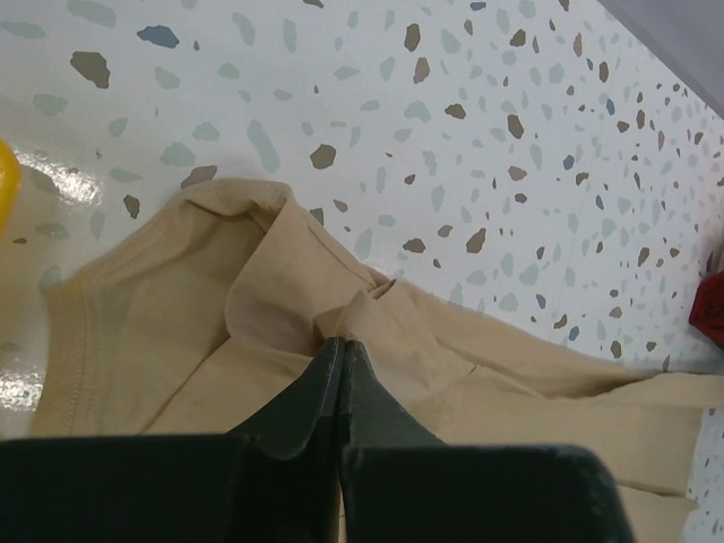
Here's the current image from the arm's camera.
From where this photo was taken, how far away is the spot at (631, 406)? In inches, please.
18.0

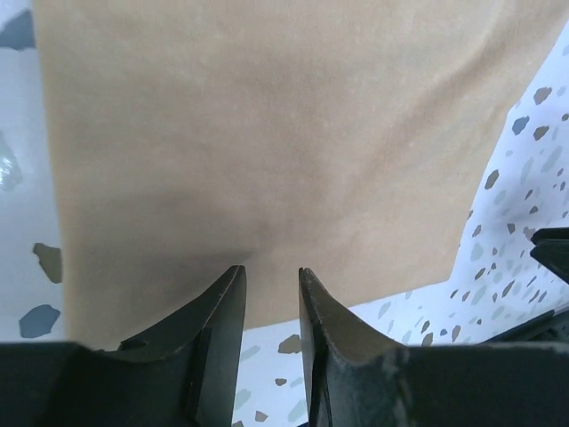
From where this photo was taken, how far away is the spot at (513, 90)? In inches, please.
8.9

